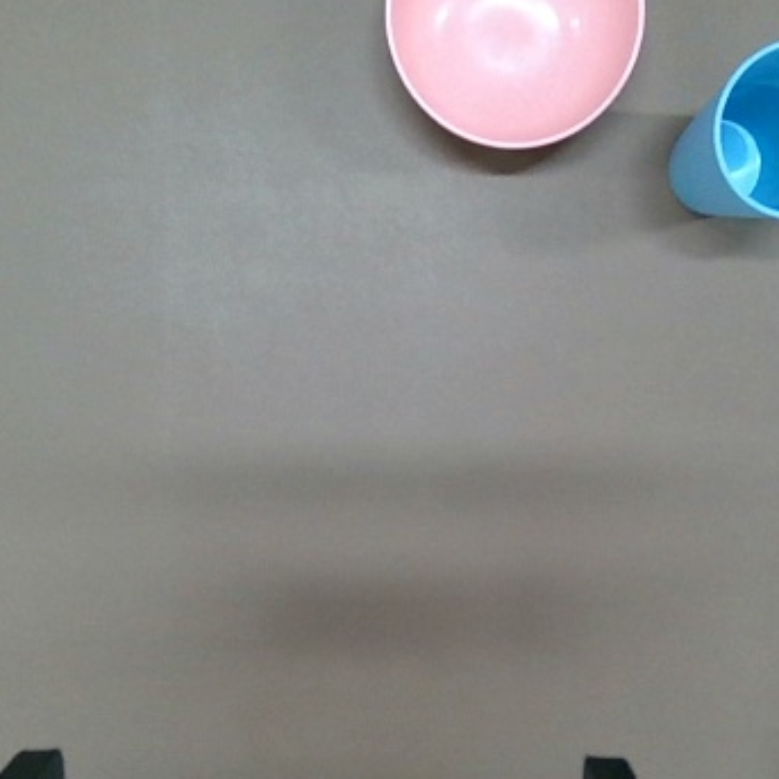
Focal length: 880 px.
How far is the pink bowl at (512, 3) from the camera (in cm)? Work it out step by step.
Physical size ~ 13.3 cm
Edges: (387, 28), (643, 28)
Size in pixels = 643 - 387 = 256 px
Distance = focal length * physical size / size in pixels = 880 * 13.3 / 256 = 45.7 cm
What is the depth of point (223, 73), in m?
0.502
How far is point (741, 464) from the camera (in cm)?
54.5
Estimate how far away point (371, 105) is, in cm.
50.7
